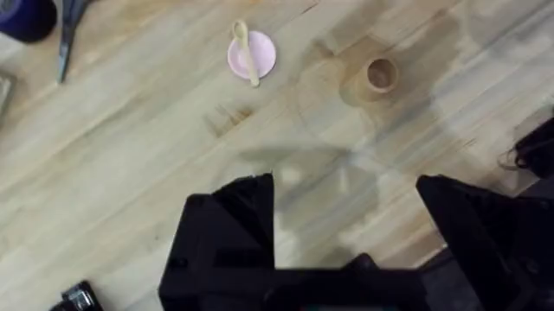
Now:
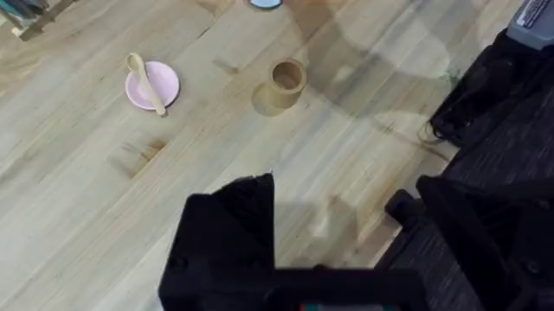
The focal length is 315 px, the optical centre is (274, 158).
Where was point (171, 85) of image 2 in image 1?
[269, 57]
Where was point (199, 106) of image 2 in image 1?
[289, 83]
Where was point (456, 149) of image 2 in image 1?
[537, 179]
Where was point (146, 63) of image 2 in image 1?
[250, 32]
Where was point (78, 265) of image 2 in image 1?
[165, 200]
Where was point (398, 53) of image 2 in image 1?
[504, 66]
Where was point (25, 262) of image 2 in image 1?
[126, 186]
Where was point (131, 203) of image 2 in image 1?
[214, 158]
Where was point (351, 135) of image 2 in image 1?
[429, 141]
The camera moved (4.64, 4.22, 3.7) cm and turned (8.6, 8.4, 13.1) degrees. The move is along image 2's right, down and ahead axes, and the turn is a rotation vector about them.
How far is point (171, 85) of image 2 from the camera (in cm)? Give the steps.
In image 1: (269, 57)
Lens distortion: small
Corrected for the turn = (269, 57) rotated by (-8.6, -8.4, -13.1) degrees = (206, 114)
Parallax in x = 206 − 171 = 35 px
Pixels from centre = 206 − 274 = -68 px
Depth = (focal length × move right − pixels from centre × move ahead) / parallax = (315 × 4.64 − (-68) × 3.7) / 35 = (1461.6 − (-251.6)) / 35 = 1713.2 / 35 = 48.9 cm
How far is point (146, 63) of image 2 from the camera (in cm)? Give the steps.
In image 1: (250, 32)
Lens distortion: small
Corrected for the turn = (250, 32) rotated by (-8.6, -8.4, -13.1) degrees = (183, 95)
Parallax in x = 183 − 146 = 37 px
Pixels from centre = 183 − 274 = -91 px
Depth = (focal length × move right − pixels from centre × move ahead) / parallax = (315 × 4.64 − (-91) × 3.7) / 37 = (1461.6 − (-336.7)) / 37 = 1798.3 / 37 = 48.6 cm
